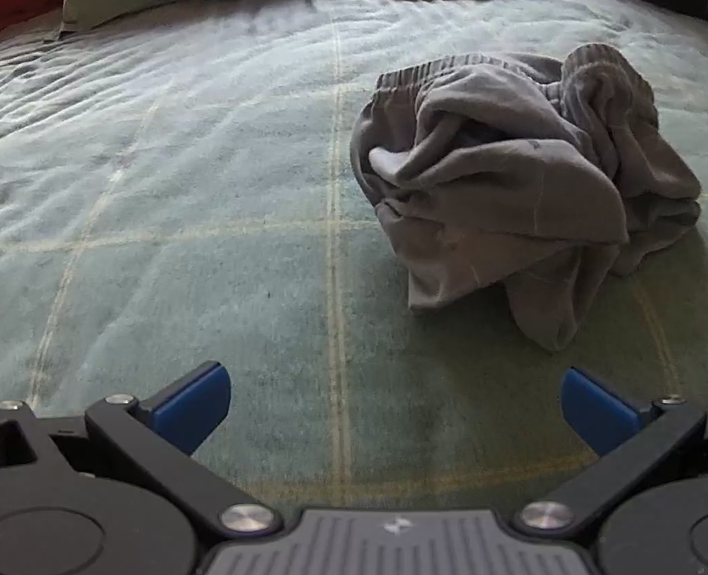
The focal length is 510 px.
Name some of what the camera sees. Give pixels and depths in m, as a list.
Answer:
- green checked bedspread (129,170): 0.333 m

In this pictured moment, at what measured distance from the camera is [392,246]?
0.809 feet

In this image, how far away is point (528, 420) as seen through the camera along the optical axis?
0.205 meters

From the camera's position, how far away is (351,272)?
257mm

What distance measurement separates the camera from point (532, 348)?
22.5cm

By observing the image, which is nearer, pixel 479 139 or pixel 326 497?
pixel 326 497

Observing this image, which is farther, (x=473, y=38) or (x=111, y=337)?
(x=473, y=38)

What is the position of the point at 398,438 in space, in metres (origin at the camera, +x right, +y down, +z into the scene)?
(0.017, 0.062, 0.205)

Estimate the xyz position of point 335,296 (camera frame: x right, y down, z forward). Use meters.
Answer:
(-0.009, 0.005, 0.248)

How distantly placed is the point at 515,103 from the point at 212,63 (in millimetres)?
340

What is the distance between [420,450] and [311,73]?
322mm

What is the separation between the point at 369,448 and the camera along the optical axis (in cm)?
20.2

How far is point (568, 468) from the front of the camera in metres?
0.191

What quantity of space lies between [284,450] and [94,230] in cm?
19.1

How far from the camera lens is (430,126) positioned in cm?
22.3

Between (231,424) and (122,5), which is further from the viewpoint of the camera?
(122,5)

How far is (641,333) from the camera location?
22.4cm

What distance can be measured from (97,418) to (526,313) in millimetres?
185
